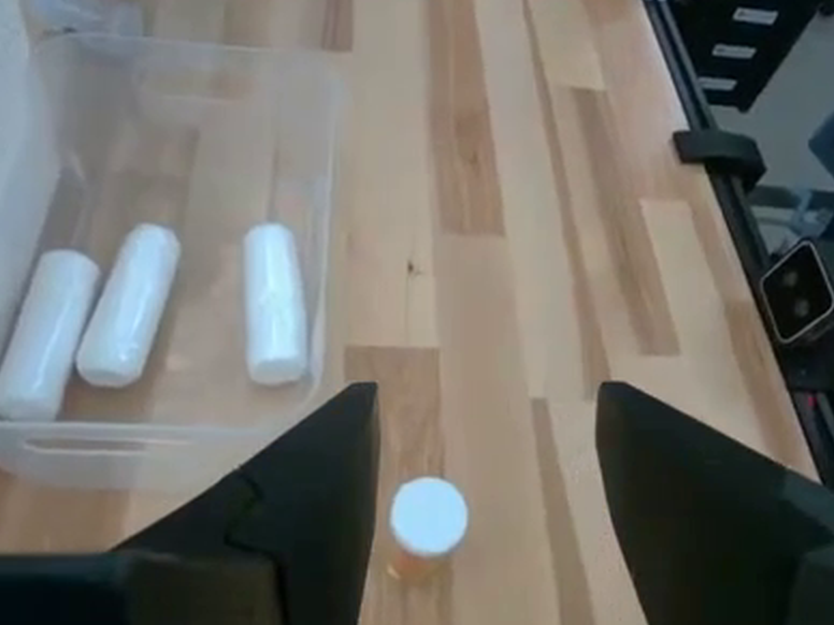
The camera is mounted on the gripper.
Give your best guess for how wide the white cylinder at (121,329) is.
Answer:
Something like 1.1 in.
